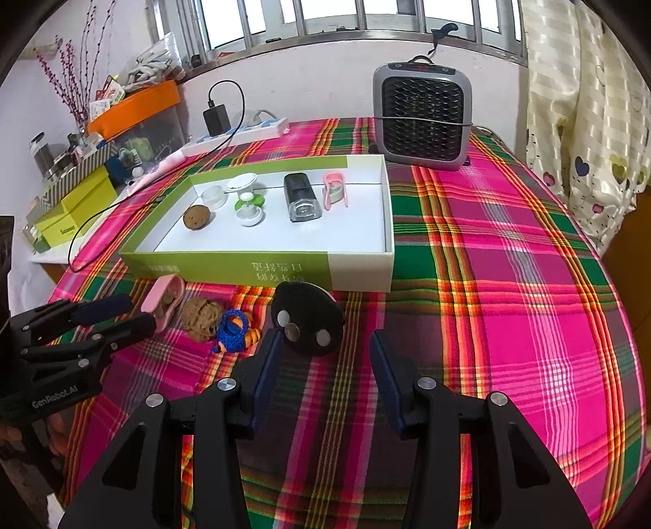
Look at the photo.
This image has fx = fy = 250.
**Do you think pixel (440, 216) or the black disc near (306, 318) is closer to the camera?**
Of pixel (440, 216) and the black disc near (306, 318), the camera is closer to the black disc near (306, 318).

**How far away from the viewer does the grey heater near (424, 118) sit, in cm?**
In this image, the depth of the grey heater near (424, 118) is roughly 22.2 cm.

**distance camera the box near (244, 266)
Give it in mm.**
In camera coordinates, the box near (244, 266) has a depth of 159 mm.

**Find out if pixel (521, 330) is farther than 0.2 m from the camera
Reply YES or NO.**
NO

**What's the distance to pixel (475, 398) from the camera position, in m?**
From where the picture was taken, pixel (475, 398) is about 0.068 m away.

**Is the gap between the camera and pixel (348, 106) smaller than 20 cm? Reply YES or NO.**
NO

